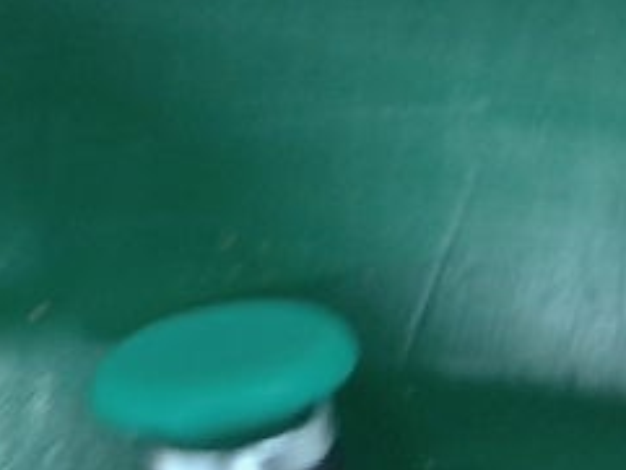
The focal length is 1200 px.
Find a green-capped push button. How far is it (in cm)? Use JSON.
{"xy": [216, 377], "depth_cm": 18.0}
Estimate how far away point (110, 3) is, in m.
0.176
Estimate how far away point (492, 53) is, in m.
0.181
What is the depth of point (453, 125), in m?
0.183
